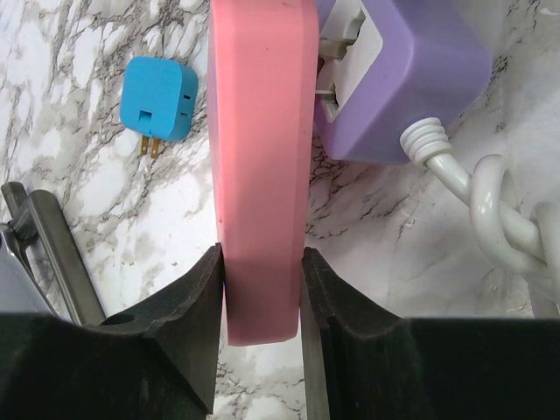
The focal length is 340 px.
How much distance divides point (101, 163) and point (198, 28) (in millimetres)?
153

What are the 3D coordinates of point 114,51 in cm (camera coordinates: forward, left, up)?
(29.8, 14.8, 14.3)

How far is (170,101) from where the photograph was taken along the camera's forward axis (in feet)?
0.80

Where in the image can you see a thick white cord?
(499,210)

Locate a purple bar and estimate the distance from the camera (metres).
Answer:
[411, 79], 0.088 metres

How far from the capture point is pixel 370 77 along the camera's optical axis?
9.9 cm

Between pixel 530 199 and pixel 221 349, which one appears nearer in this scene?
pixel 530 199

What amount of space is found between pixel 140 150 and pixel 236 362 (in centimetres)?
18.5

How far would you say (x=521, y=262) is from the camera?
9.3cm

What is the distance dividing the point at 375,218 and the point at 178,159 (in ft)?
0.52

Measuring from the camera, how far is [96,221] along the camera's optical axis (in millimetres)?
322

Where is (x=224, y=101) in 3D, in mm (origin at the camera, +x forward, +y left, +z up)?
(94, 16, 31)

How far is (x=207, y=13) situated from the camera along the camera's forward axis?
0.24 m

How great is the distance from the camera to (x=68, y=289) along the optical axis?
312 mm

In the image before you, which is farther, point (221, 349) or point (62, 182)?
point (62, 182)

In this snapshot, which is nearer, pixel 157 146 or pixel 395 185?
pixel 395 185

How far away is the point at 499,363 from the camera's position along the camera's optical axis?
3.2cm

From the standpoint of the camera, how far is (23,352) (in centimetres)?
3.2

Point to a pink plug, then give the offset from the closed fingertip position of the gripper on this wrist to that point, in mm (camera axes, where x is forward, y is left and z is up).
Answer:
(262,157), offset (-47, -1, 35)

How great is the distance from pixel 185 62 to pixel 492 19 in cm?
19.8
